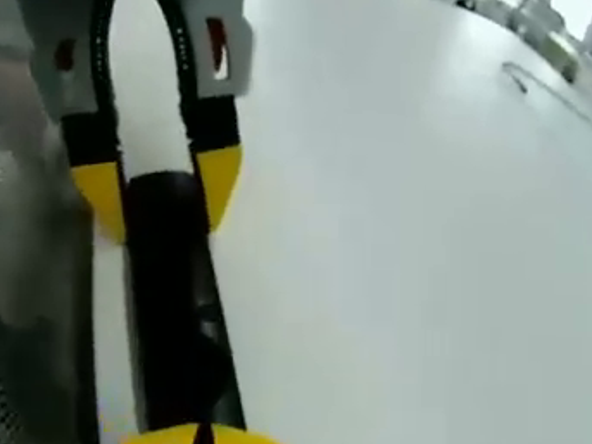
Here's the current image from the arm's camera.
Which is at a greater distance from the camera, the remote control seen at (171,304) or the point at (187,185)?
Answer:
the point at (187,185)
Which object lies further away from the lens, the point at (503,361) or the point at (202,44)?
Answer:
the point at (503,361)
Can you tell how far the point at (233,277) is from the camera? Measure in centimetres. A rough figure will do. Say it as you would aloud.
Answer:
eighteen centimetres
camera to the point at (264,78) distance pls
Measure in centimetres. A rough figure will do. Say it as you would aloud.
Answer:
thirty centimetres
